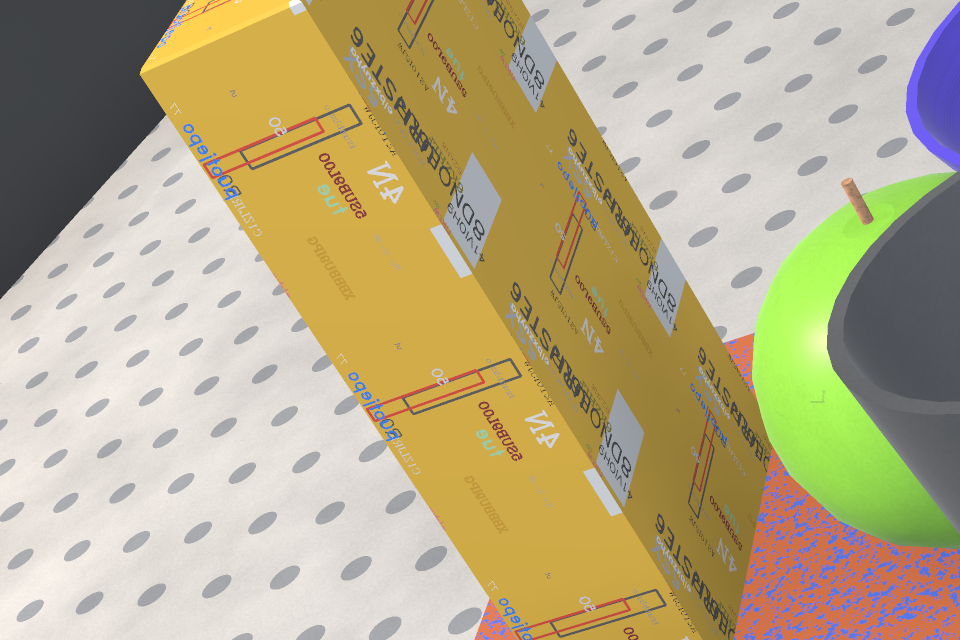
How much distance separates the camera from the surface at (322,238) (inches)? Answer: 20.3 in.
I'm wondering how far the surface at (829,173) is from the surface at (425,436). (in inches) Answer: 9.2 in.
Could you estimate how far the surface at (425,436) is from the camera (inches)? Answer: 21.2 in.
Depth check: is the surface at (829,173) in front of the surface at (701,373) from the camera's point of view? Return a boolean. Answer: False
What depth would a depth sensor at the camera report for the surface at (924,151) (inches)? Answer: 28.1 in.
